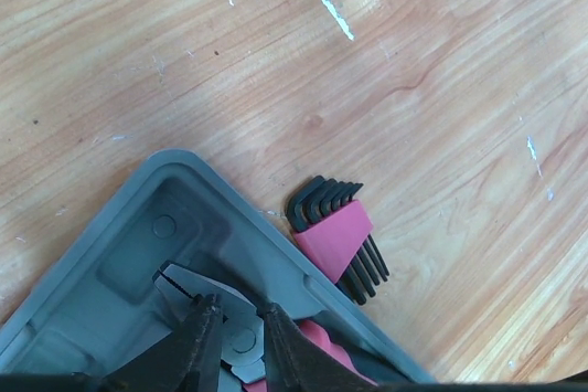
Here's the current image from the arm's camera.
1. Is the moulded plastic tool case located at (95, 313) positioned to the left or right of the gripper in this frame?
I'd say left.
